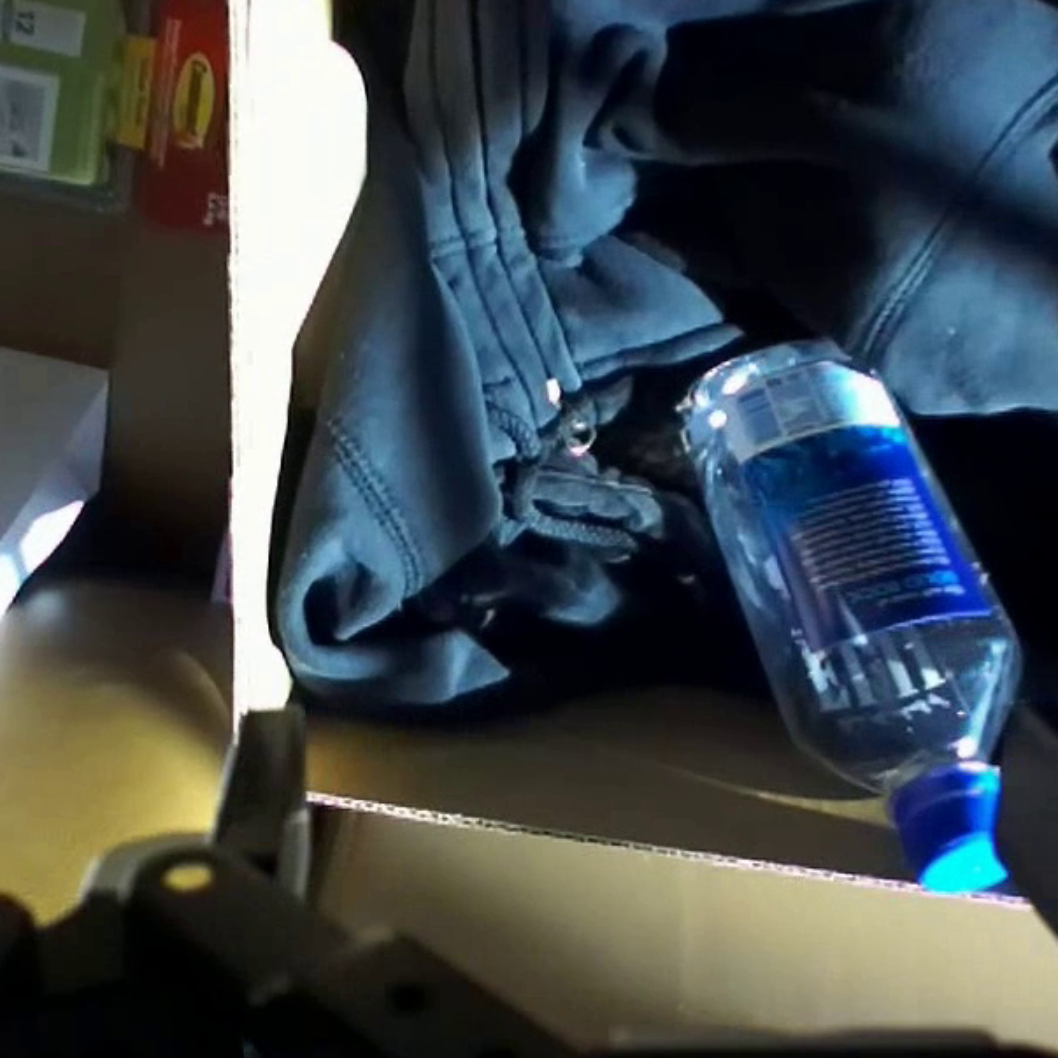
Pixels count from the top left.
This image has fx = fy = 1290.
### how long the bottle seen at (853,543) is in centimetres? A rough figure will do. Tell me briefly.
18 cm or so.

### The bottle seen at (853,543) less wide than 8.9 cm? (Y/N)
Y

### What's the camera depth reading for the bottle seen at (853,543) in centimetres? A rough figure will do. Tell me briefly.
Somewhere near 37 cm.

